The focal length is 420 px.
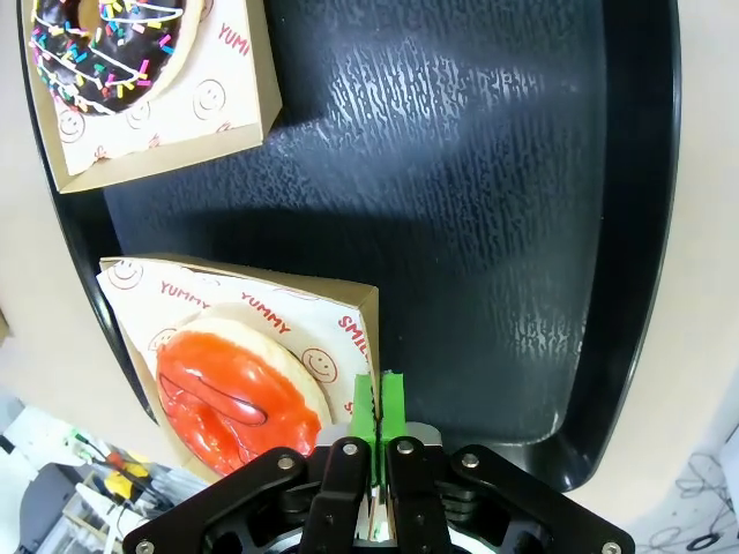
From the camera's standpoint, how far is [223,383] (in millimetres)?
152

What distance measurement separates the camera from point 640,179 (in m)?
0.12

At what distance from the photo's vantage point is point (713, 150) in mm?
121

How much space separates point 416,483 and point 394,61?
5.25 inches

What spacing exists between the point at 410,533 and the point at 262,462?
4.4cm

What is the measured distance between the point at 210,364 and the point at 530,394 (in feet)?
0.49

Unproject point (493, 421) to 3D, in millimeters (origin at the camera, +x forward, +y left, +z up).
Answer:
(210, -63, -72)

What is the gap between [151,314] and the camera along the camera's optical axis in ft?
0.54

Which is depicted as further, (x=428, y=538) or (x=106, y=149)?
(x=106, y=149)

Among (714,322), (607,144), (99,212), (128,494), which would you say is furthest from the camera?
(128,494)

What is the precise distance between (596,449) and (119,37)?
0.27m

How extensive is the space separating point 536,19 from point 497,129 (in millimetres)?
44

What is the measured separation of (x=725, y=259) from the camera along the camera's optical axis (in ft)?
0.46

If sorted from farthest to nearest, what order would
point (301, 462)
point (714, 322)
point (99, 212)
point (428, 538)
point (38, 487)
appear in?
1. point (38, 487)
2. point (99, 212)
3. point (714, 322)
4. point (301, 462)
5. point (428, 538)

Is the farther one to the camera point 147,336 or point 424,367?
point 424,367

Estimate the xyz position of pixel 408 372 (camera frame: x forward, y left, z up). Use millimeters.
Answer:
(207, -17, -43)

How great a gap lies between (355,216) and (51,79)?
0.15m

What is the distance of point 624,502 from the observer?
23.2cm

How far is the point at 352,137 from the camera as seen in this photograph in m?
0.15

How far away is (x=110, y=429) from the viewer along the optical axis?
0.36 m

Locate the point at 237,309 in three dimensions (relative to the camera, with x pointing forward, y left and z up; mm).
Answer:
(153, 52, -9)

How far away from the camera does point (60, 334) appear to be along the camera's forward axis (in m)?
0.30

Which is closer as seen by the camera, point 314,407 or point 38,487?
point 314,407
